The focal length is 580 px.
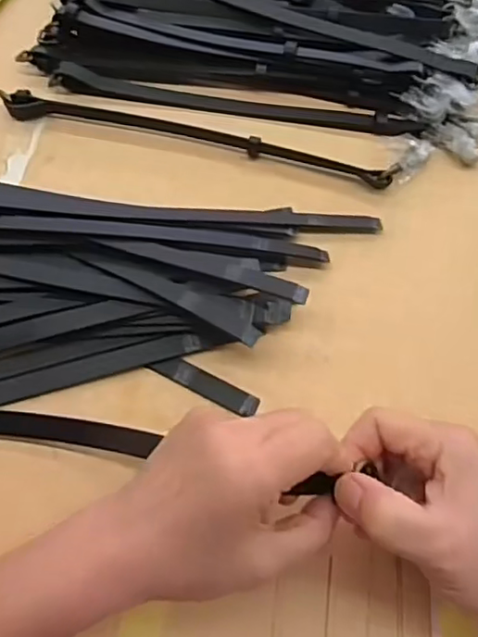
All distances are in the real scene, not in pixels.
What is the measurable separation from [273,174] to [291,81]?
9.8cm

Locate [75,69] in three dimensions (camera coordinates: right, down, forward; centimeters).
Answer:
(-14.6, -22.3, 48.5)

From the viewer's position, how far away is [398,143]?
471 mm

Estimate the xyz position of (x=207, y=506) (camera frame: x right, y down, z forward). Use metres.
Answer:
(-0.014, 0.081, 0.283)

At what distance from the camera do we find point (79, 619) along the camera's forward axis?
298 mm

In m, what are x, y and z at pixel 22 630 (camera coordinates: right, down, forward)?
(-0.099, 0.137, 0.299)

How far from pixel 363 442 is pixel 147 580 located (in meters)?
0.128

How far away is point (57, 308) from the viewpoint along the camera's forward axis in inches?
16.16

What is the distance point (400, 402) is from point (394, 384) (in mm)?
12

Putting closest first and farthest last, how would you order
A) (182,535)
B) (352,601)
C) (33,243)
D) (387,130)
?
(182,535), (352,601), (33,243), (387,130)

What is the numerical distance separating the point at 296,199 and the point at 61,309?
20.0 cm

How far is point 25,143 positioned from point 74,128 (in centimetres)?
4.3

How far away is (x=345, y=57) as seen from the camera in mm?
489

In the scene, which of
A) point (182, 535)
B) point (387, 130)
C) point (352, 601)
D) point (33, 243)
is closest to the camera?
point (182, 535)

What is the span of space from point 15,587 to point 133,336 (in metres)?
0.161

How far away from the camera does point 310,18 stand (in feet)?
1.647

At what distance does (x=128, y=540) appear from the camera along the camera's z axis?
0.977ft

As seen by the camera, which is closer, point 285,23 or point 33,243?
point 33,243

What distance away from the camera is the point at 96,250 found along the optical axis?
429mm

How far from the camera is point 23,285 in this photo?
415 millimetres

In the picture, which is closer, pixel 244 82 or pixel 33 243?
pixel 33 243

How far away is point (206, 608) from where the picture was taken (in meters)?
0.369
